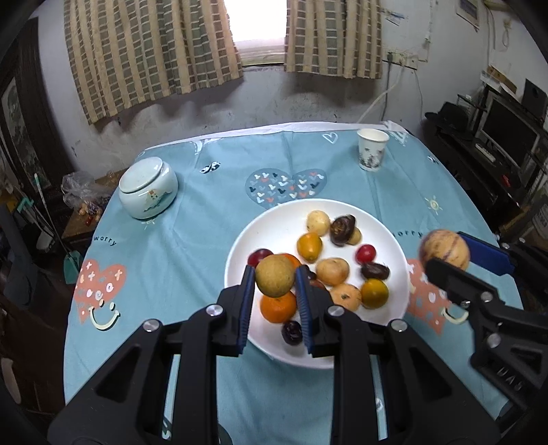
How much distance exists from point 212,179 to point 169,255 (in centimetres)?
19.4

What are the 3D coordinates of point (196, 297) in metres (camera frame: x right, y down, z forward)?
(-0.112, 0.116, 0.273)

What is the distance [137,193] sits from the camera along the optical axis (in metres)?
0.34

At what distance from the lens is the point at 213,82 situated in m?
0.73

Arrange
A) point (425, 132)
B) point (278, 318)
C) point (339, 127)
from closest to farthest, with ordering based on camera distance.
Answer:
1. point (278, 318)
2. point (339, 127)
3. point (425, 132)

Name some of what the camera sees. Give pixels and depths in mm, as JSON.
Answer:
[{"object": "blue cloth", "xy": [192, 212], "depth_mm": 384}, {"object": "plate", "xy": [240, 246], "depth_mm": 297}, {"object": "orange", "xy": [278, 306], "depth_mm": 225}, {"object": "round yellow-brown fruit", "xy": [275, 276], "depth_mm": 115}, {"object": "paper cup", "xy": [372, 149], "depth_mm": 395}, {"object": "lidded jar", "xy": [148, 188], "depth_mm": 344}]

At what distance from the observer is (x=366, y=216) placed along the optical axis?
31.6cm

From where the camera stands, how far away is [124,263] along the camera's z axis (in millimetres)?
309

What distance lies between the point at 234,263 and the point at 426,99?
4.520ft

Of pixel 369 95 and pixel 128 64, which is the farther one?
pixel 369 95

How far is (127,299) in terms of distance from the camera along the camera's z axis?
265 mm

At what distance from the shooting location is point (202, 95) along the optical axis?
0.86 metres

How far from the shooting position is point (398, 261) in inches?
10.42

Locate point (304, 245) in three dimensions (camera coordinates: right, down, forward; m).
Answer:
(0.042, 0.038, 0.284)

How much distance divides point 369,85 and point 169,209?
108.4 centimetres

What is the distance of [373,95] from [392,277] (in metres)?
1.05

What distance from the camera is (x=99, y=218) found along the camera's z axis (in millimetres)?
756

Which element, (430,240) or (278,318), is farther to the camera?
(278,318)
